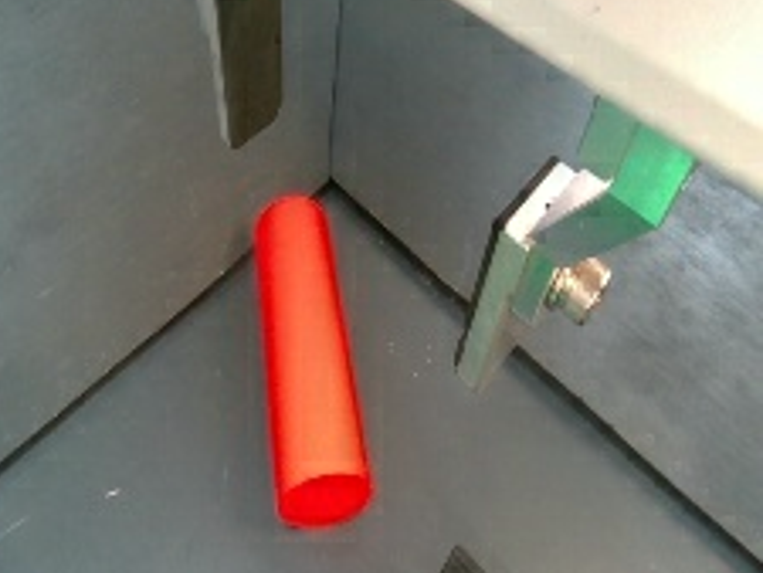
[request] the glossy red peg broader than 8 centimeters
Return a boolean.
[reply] False
